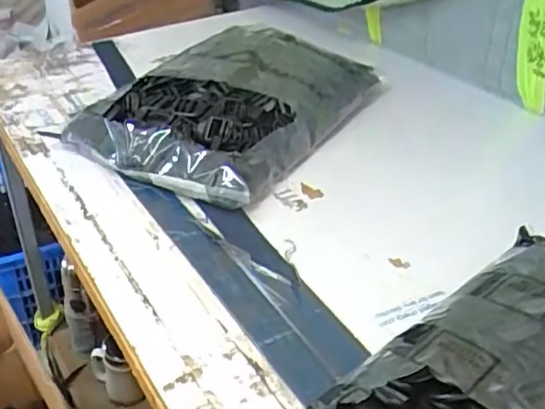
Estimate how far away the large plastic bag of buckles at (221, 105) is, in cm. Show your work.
Endpoints: (63, 139), (378, 77)
Real size ≈ 41.9 cm
Size in pixels = sqrt((378 - 63)^2 + (139 - 77)^2) = 321 px
Focal length ≈ 570 px
Distance = focal length * real size / size in pixels = 570 * 41.9 / 321 = 74.4 cm
